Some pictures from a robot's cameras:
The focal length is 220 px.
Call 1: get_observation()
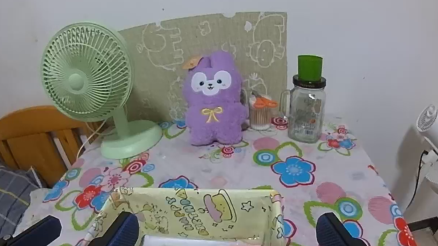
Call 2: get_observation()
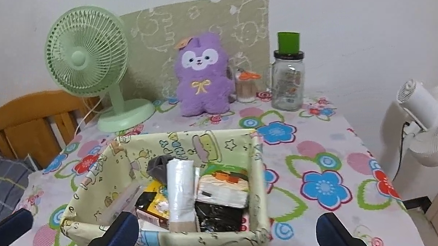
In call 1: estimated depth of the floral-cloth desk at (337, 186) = 35.3 cm
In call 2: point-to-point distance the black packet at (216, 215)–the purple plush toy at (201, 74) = 37.5 cm
